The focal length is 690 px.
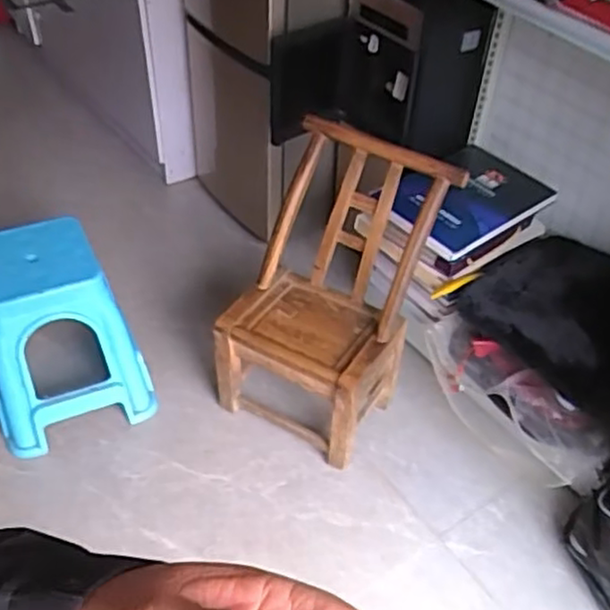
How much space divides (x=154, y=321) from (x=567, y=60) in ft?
4.639

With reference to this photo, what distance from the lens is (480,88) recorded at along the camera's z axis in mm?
1908

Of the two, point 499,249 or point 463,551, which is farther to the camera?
point 499,249

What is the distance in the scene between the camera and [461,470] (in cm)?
177.6

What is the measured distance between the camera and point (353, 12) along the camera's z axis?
1.883 m

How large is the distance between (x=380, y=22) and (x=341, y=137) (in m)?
0.403

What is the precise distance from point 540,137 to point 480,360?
2.102 feet

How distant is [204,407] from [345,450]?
466 mm

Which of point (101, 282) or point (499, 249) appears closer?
point (101, 282)

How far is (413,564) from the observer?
5.561 feet

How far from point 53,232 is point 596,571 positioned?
146.4cm

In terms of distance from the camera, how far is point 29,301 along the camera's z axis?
1.566 m

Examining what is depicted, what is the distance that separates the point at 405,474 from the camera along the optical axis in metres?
1.843

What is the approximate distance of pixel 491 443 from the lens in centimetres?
172.0

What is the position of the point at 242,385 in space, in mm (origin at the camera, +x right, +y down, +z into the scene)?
(-173, 229, 1911)

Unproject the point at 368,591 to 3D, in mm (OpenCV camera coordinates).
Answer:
(156, 706, 1648)

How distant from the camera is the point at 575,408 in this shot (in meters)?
1.620

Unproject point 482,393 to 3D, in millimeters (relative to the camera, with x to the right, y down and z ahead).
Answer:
(452, 226, 1738)

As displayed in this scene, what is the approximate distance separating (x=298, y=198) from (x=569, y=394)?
0.800 meters

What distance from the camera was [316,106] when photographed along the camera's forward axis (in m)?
2.099
